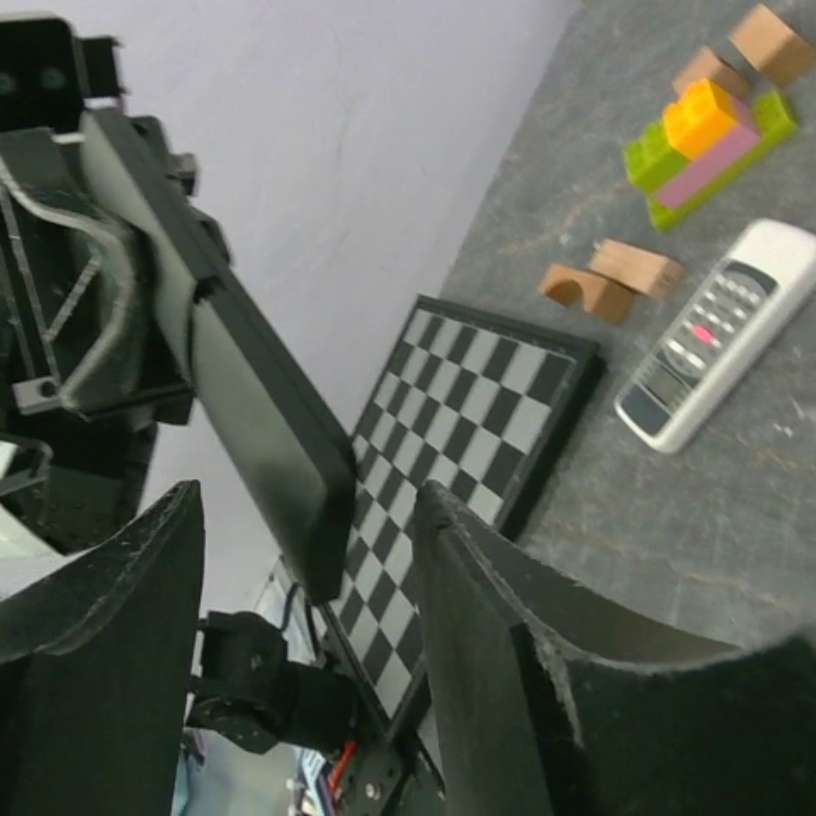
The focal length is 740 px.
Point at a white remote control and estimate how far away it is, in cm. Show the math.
Pixel: (757, 288)
Endpoints: (636, 432), (803, 231)
Span in pixels = sqrt((803 - 636)**2 + (432 - 231)**2) = 261 px
Real span ~ 13.2 cm
Depth = focal length * real span / span in pixels = 740 * 13.2 / 261 = 37.4 cm
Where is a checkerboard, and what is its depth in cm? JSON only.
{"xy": [487, 378], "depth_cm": 58.3}
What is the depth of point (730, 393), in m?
0.391
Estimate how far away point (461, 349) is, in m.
0.640
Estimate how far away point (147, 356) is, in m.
0.233
